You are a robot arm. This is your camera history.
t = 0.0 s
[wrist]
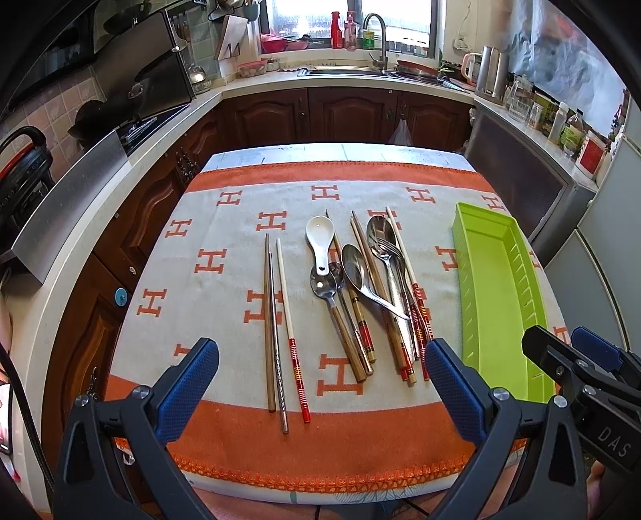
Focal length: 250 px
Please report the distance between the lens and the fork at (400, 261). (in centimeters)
30.6

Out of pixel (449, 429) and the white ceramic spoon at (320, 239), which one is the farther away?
white ceramic spoon at (320, 239)

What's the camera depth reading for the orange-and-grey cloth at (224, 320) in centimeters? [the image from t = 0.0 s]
27.4

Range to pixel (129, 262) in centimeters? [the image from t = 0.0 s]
40.6

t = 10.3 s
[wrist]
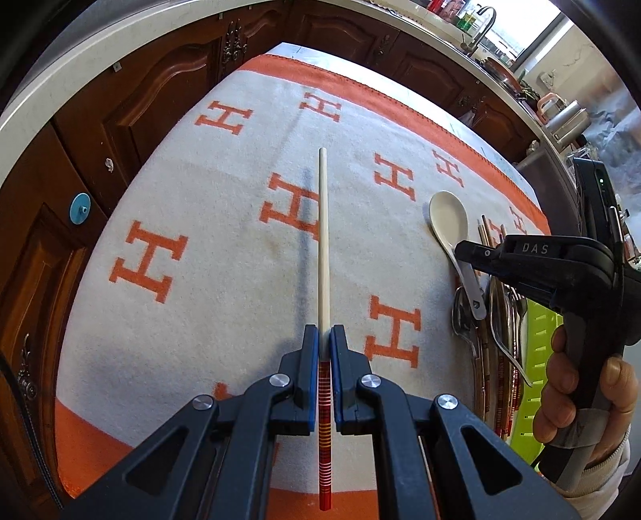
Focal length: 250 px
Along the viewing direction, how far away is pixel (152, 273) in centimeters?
12.7

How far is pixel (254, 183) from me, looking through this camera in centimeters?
16.8

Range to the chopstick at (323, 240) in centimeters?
14.8

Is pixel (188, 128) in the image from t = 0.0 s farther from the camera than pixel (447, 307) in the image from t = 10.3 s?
yep

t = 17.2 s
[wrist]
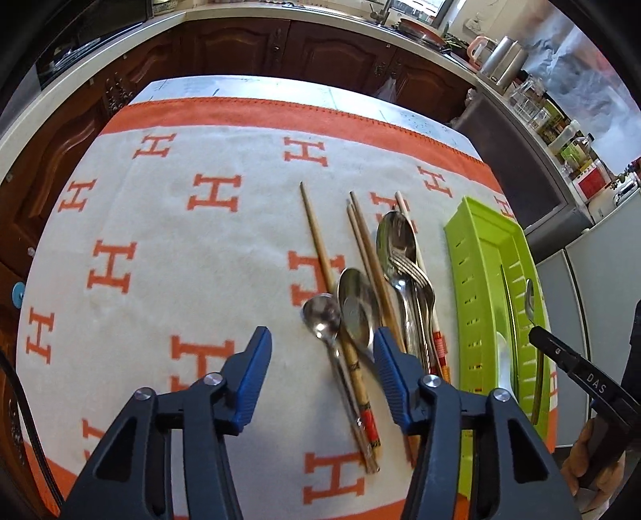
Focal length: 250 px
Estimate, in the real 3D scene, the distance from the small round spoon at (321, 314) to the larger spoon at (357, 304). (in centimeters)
2.6

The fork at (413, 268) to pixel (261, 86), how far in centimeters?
35.2

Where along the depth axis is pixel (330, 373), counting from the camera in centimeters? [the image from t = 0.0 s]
23.5

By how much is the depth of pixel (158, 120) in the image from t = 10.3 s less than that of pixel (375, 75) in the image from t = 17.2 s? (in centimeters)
39.2

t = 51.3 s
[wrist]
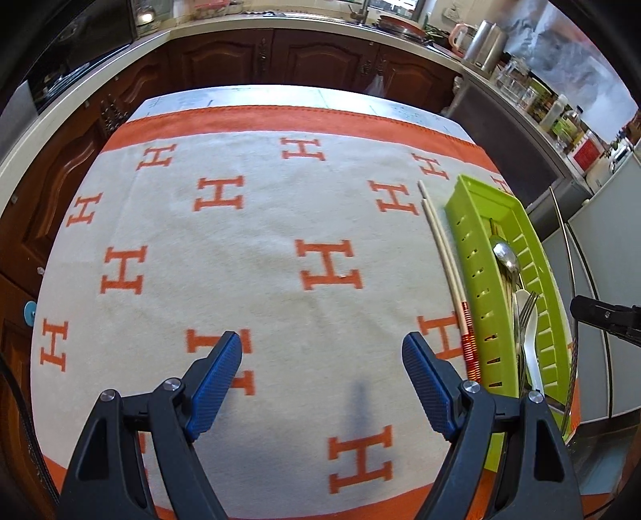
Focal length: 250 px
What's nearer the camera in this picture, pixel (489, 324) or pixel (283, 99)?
pixel (489, 324)

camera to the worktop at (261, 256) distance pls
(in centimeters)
18.5

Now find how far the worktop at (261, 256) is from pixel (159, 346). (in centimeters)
10.3

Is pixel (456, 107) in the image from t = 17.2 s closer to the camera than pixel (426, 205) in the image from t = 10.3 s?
nope

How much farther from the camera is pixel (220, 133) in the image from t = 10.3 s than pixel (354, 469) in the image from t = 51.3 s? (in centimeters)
5.0

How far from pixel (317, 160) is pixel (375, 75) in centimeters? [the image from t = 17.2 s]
73.9

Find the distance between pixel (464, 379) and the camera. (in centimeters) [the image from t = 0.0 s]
7.3

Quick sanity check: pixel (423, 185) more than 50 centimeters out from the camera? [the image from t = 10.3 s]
nope

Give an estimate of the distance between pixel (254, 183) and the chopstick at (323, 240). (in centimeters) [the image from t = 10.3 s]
7.0

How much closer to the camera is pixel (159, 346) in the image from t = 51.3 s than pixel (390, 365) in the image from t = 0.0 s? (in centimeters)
9.6

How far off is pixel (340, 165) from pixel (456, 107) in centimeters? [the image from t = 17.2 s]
93.6

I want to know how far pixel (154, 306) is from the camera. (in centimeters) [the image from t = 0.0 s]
28.6

